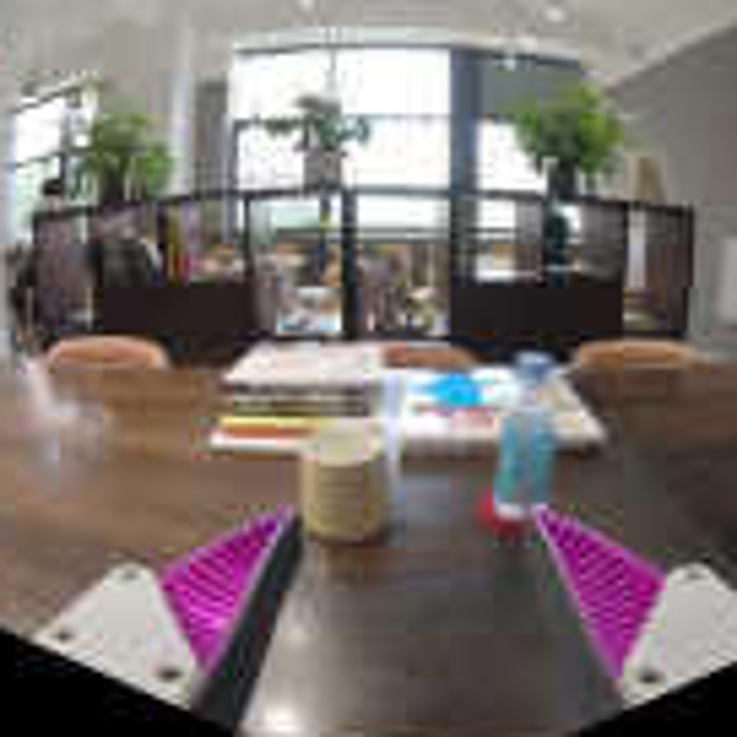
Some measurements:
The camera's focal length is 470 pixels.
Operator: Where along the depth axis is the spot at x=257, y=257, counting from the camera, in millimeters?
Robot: 1765 millimeters
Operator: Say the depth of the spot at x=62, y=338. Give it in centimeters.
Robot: 192.4 centimeters
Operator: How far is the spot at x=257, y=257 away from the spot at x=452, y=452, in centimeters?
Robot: 137.7 centimeters
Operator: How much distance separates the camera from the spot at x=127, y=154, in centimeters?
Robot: 169.7 centimeters
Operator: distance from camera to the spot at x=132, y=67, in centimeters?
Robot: 471.7 centimeters
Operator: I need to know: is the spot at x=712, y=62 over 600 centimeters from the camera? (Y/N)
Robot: N
